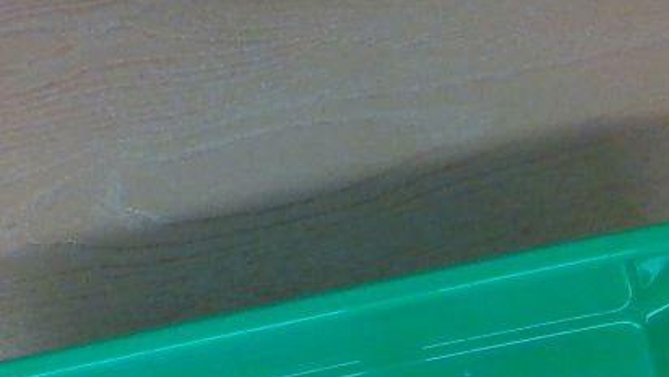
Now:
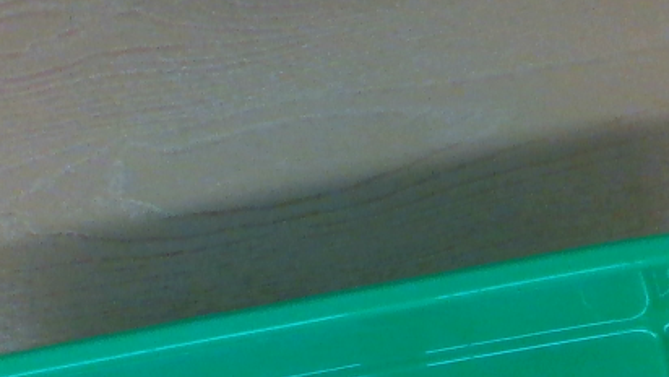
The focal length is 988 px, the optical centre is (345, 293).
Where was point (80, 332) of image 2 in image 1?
[82, 338]
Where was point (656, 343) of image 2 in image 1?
[640, 334]
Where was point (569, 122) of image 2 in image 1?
[551, 123]
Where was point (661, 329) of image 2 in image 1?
[644, 319]
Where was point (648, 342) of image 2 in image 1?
[633, 333]
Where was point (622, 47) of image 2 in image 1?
[600, 49]
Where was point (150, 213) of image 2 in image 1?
[147, 221]
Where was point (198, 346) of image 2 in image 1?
[198, 346]
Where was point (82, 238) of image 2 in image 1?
[81, 246]
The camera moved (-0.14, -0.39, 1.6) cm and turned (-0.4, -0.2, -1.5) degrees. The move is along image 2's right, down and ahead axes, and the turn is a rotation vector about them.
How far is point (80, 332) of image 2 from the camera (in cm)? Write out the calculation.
Match in image 1: (82, 338)
Lens distortion: small
With the camera's turn undone = (82, 338) rotated by (0.4, 0.2, 1.5) degrees = (85, 324)
Shift in y = 324 - 332 = -8 px, too small to triangulate
Estimated depth ≈ 52.7 cm
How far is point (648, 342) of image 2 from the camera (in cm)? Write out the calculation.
Match in image 1: (633, 333)
Lens distortion: small
With the camera's turn undone = (633, 333) rotated by (0.4, 0.2, 1.5) degrees = (636, 334)
Shift in x = 636 - 648 = -12 px
Pixels from centre = 636 - 345 = 291 px
Depth = (focal length · move right - pixels from centre · move ahead) / shift = (988 · (-0.14) - 291 · 1.6) / (-12) = (-138.32 - 465.6) / (-12) = -603.92 / (-12) = 50.3 cm
